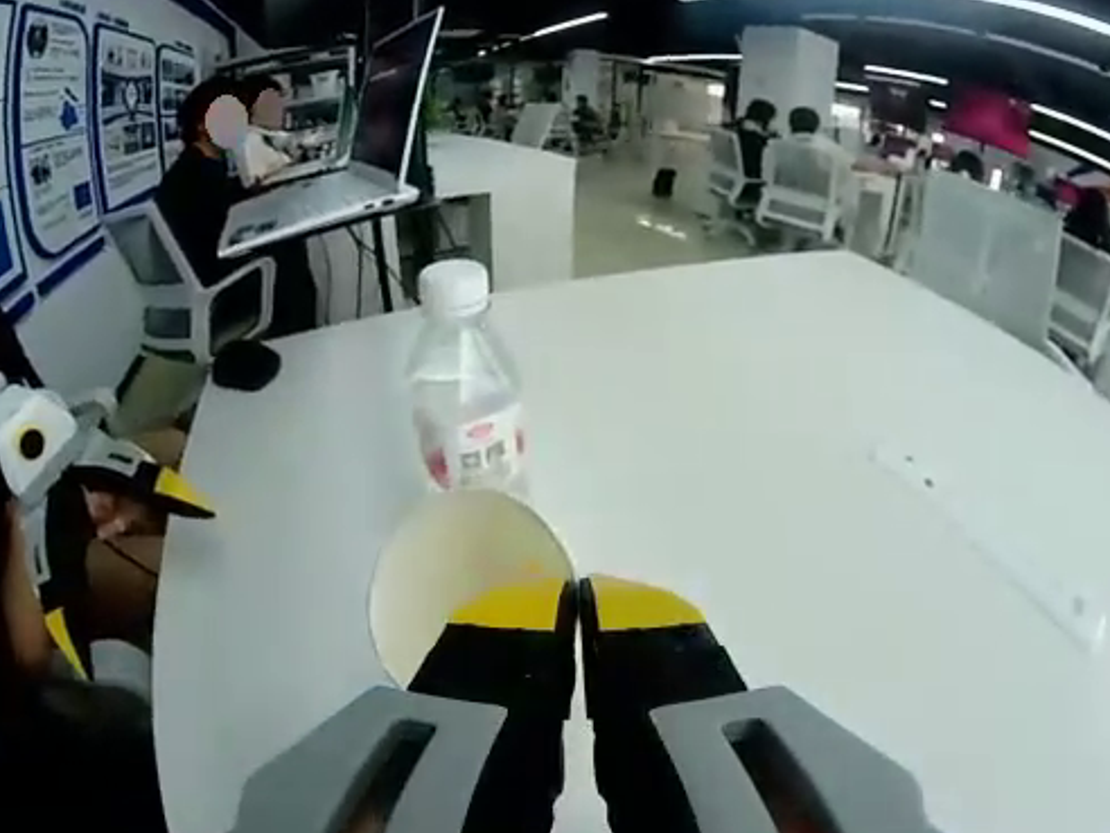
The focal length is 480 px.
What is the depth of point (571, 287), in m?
0.66
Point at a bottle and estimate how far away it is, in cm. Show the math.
Location: (463, 373)
Endpoints: (412, 385), (515, 374)
Span in pixels = √((515 - 412)² + (385 - 374)²) = 104 px
True span ≈ 5.2 cm
Depth = focal length · true span / span in pixels = 480 · 5.2 / 104 = 24.0 cm
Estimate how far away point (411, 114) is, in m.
0.51
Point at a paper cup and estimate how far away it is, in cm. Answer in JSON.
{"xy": [472, 542], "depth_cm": 13.8}
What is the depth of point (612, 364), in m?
0.49
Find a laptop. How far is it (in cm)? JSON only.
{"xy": [368, 186], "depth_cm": 60.5}
